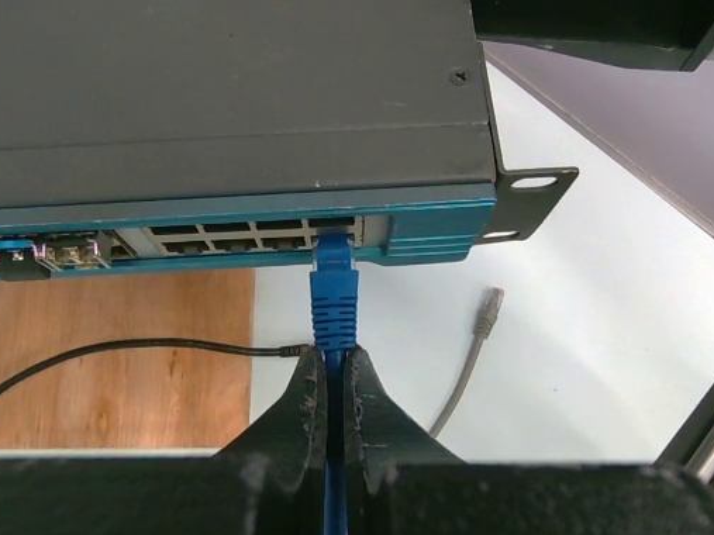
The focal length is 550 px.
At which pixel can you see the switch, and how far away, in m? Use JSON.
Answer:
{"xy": [171, 66], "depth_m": 0.146}

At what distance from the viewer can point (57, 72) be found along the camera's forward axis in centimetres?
14.5

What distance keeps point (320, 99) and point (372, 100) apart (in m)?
0.013

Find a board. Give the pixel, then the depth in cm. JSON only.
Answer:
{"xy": [102, 359], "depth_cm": 41.3}

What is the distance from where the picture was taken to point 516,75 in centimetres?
55.9

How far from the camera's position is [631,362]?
1.486 ft

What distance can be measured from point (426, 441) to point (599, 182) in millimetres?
484

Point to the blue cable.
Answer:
(333, 517)

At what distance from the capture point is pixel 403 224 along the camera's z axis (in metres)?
0.143

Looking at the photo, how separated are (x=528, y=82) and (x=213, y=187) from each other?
49.8cm

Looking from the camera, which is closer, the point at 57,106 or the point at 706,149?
the point at 57,106

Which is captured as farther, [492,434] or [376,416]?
[492,434]

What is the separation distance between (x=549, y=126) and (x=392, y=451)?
50.9cm

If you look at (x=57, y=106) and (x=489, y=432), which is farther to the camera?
(x=489, y=432)

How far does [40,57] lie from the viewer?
14.7 cm

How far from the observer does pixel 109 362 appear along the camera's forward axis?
1.353ft

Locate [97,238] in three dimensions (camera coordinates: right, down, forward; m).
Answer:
(-0.066, -0.007, 0.139)

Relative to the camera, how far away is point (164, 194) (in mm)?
134

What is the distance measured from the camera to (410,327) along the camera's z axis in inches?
17.75

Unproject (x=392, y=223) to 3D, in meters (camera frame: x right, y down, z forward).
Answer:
(0.009, -0.011, 0.143)
